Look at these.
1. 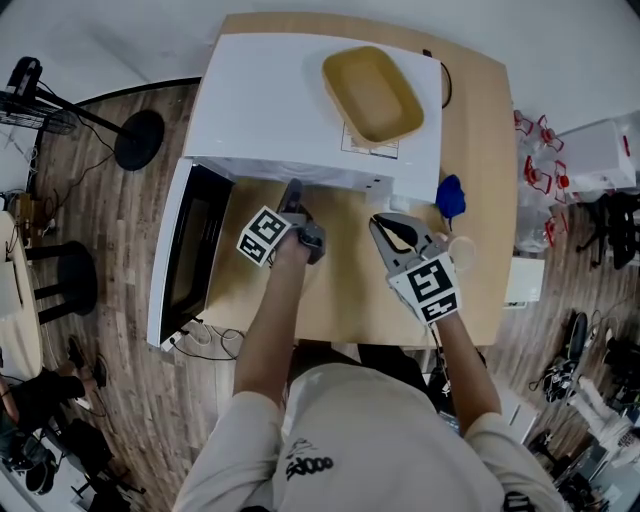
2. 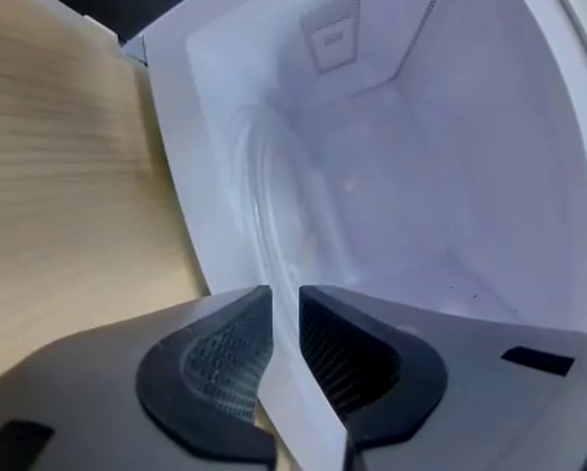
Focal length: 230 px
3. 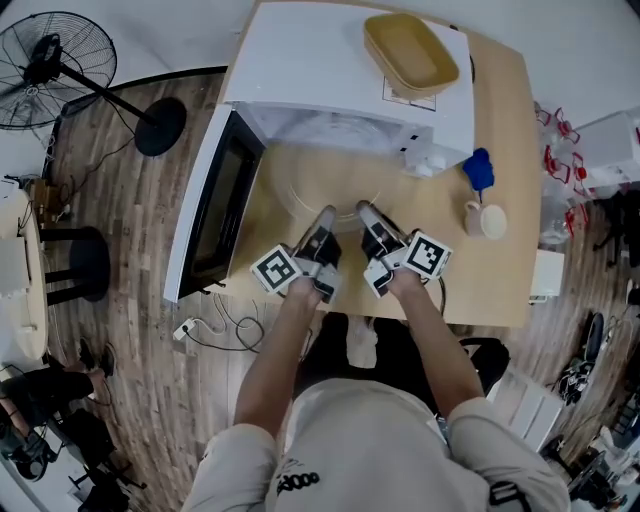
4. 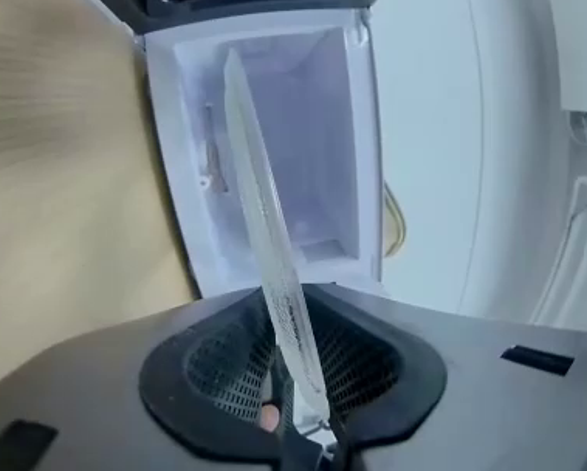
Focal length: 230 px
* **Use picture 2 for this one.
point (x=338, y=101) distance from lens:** 27.7 cm.
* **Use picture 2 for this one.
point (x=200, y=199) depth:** 10.4 cm.
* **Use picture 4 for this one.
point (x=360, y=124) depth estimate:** 22.4 cm.
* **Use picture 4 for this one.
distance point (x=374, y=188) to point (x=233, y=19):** 23.4 cm.
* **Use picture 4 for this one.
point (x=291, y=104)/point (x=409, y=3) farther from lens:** Point (x=409, y=3).
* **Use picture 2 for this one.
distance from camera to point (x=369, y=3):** 10.7 cm.
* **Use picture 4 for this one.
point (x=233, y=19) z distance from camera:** 15.2 cm.
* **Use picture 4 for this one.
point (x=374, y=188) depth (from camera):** 25.9 cm.
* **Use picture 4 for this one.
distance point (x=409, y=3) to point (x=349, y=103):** 95.8 cm.
